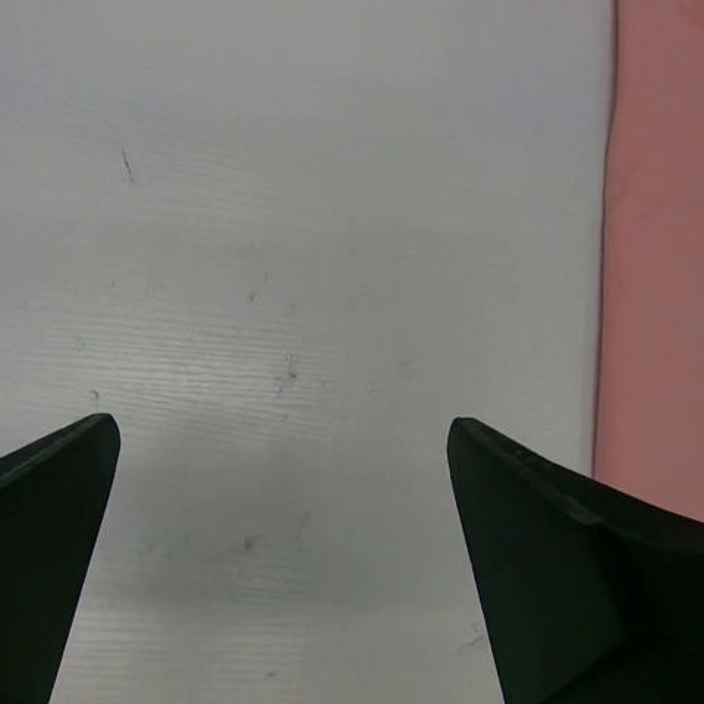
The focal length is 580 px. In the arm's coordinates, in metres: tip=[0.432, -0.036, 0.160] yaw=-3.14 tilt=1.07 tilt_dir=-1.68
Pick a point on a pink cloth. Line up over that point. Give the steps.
Pink cloth: at (688, 367)
Going straight down, the gripper lands at: (235, 442)
Offset right in the picture ≈ 0.253 m
Offset up in the picture ≈ 0.045 m
Picture right, in the arm's axes = (cos(yaw), sin(yaw)) = (cos(-3.14), sin(-3.14)) = (-1.000, -0.002)
Picture up, in the arm's axes = (-sin(yaw), cos(yaw)) = (0.002, -1.000)
Move = offset right × picture right + offset up × picture up = 0.253 × (-1.000, -0.002) + 0.045 × (0.002, -1.000) = (-0.253, -0.046) m
Target = tip + move = (0.432, -0.036) + (-0.253, -0.046) = (0.179, -0.082) m
Distance to move = √((-0.253)² + (-0.046)²) = 0.257 m
Lined up before the move (within 0.02 m)? 0.257 ≥ 0.02, so no
